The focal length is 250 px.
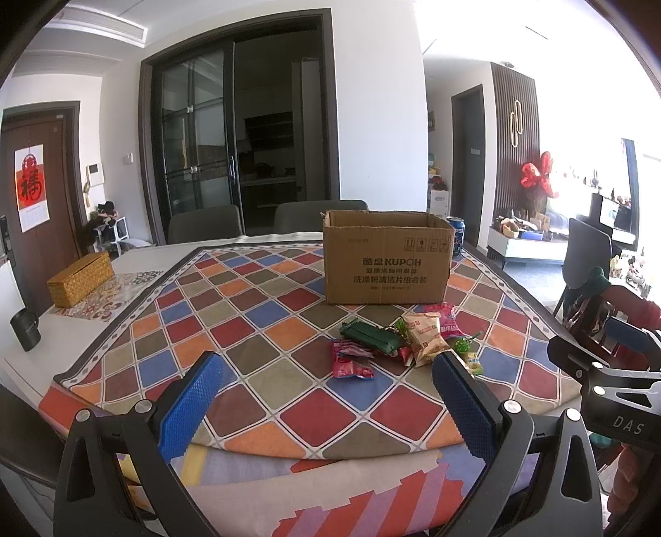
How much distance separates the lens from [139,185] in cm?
154.4

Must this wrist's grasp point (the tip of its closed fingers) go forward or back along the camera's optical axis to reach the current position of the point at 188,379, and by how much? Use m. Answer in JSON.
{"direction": "back", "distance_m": 0.051}

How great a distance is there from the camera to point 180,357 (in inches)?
13.82

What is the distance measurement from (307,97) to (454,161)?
2.572 meters

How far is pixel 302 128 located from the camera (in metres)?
1.593

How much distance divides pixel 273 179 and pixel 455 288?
3.309 metres

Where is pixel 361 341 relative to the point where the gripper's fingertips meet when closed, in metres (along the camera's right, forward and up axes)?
(0.046, 0.208, -0.048)

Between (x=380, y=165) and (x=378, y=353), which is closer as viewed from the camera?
(x=378, y=353)

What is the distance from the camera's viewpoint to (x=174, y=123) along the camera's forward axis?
143.9 centimetres

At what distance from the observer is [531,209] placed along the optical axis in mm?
2100

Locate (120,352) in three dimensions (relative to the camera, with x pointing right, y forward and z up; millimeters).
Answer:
(-391, 346, -136)

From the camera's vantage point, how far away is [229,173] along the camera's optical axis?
1625 millimetres

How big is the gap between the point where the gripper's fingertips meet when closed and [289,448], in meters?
0.172

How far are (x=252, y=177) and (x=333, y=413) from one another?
3827mm

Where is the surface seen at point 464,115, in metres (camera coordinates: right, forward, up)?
(1.902, 2.578, 2.296)

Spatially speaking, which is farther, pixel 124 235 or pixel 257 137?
pixel 257 137

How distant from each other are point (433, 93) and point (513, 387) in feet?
14.797

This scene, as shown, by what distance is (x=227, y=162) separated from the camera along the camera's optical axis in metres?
1.597

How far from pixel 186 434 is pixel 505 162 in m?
3.031

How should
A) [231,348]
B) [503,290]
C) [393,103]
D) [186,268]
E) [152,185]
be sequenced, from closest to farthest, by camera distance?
[231,348], [503,290], [186,268], [393,103], [152,185]

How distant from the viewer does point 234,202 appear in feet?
5.639

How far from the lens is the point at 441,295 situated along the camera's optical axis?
450 millimetres

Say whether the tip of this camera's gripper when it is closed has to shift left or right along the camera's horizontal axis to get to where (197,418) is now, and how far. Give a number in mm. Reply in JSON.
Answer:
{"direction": "left", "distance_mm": 49}

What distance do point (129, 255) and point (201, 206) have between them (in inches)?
39.16

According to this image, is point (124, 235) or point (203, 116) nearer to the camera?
point (203, 116)

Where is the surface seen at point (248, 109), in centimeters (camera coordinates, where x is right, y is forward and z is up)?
(-114.7, 295.1, 249.6)

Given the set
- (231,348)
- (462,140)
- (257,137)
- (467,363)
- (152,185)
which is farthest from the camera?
(257,137)
